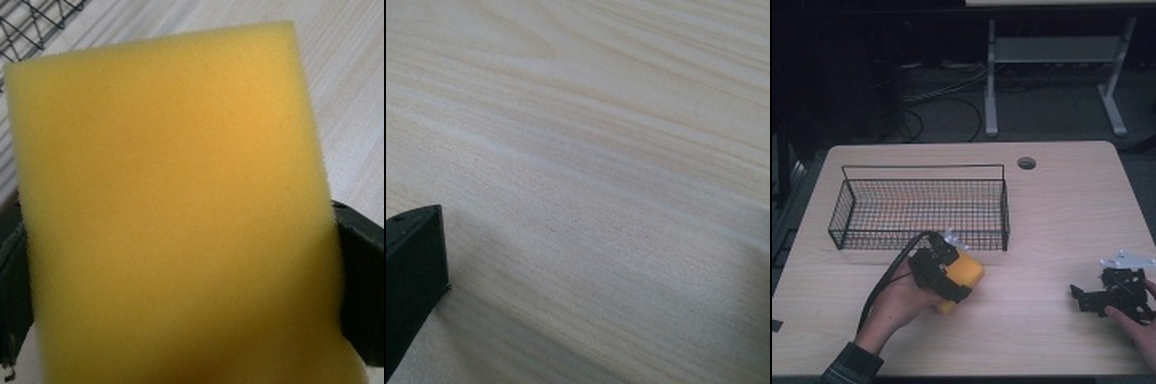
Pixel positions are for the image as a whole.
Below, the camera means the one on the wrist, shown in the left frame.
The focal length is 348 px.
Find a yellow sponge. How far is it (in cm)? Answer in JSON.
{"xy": [173, 216], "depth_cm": 7.5}
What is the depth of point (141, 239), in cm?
7.5
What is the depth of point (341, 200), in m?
0.153
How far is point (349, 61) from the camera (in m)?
0.164
